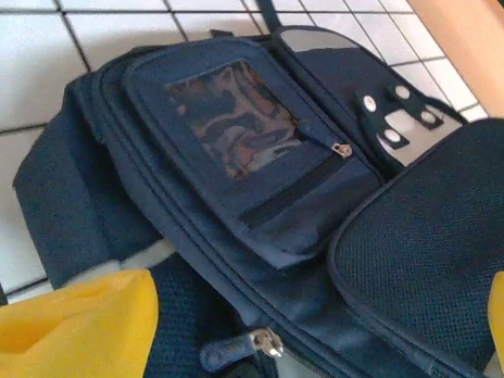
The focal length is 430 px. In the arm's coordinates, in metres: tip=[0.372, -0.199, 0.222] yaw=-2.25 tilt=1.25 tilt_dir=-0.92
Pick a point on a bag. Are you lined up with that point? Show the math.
Bag: at (253, 146)
Spot straight below the gripper: below the image
Offset right in the image ≈ 0.037 m
Offset up in the image ≈ 0.143 m
Image right, in the arm's axes = (cos(yaw), sin(yaw)) = (cos(-2.25), sin(-2.25)) = (-0.628, -0.778)
Image up, in the arm's axes = (-sin(yaw), cos(yaw)) = (0.778, -0.628)
Move = offset right × image right + offset up × image up = 0.037 × (-0.628, -0.778) + 0.143 × (0.778, -0.628) = (0.088, -0.119) m
Target = tip + move = (0.372, -0.199) + (0.088, -0.119) = (0.460, -0.318) m
Length of the move = √(0.088² + (-0.119)²) = 0.148 m
Lined up (within 0.02 m)? 0.148 ≥ 0.02, so no
